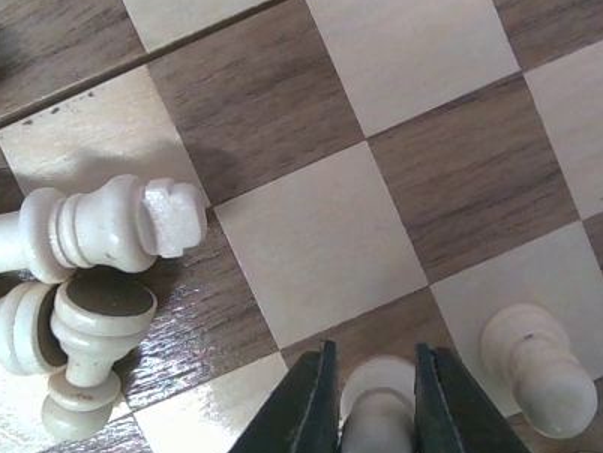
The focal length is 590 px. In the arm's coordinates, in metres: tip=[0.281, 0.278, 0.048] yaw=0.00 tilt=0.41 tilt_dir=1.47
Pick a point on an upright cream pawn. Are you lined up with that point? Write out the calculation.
Upright cream pawn: pixel (380, 452)
Going straight down, the gripper lands at: (376, 380)
Gap right in the image ≈ 0.000 m
Gap up in the image ≈ -0.005 m
Image right, in the arm's axes = (cos(yaw), sin(yaw)) = (cos(0.00), sin(0.00)) = (1.000, 0.000)
Image up, in the arm's axes = (-sin(yaw), cos(yaw)) = (0.000, 1.000)
Move = gap right × image right + gap up × image up = 0.000 × (1.000, 0.000) + (-0.005) × (0.000, 1.000) = (0.000, -0.005) m
Goal = tip + move = (0.281, 0.278) + (0.000, -0.005) = (0.281, 0.273) m
Distance to move = √(0.000² + (-0.005)²) = 0.005 m
Lined up (within 0.02 m)? 0.005 < 0.02, so yes
